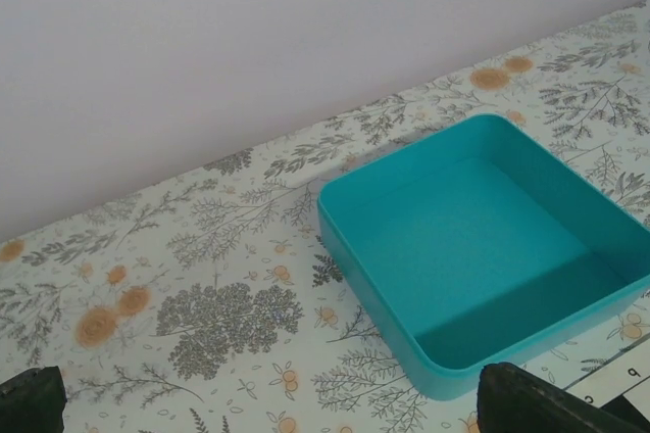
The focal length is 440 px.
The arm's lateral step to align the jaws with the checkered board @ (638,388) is 0.251 meters to the right.
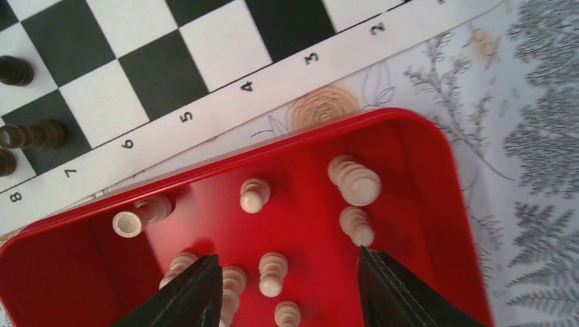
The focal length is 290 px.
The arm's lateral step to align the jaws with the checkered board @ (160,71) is 0.075 meters to the left.
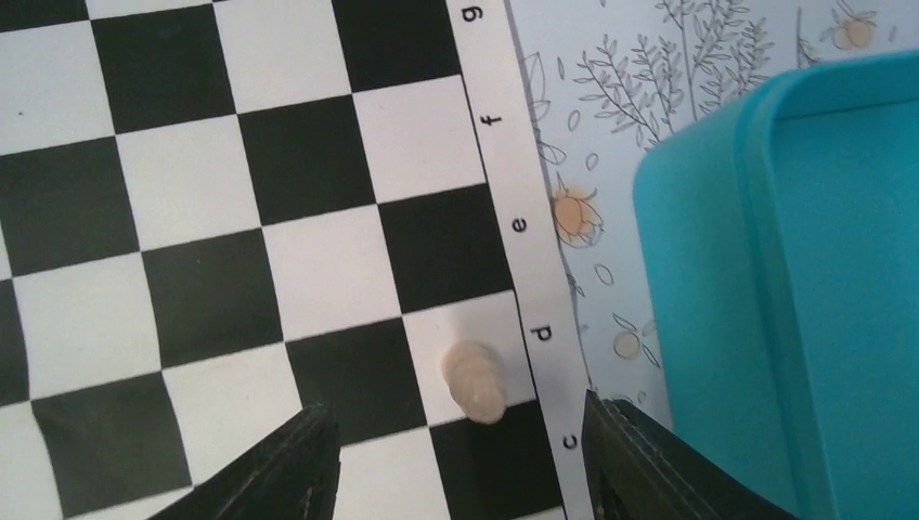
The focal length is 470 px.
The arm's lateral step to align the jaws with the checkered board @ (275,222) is 0.063 meters to the left.
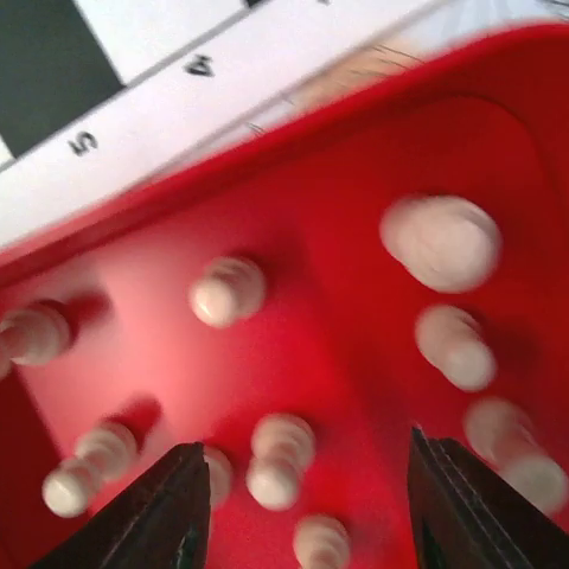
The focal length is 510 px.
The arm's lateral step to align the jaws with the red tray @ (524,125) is 0.049 meters to the right.
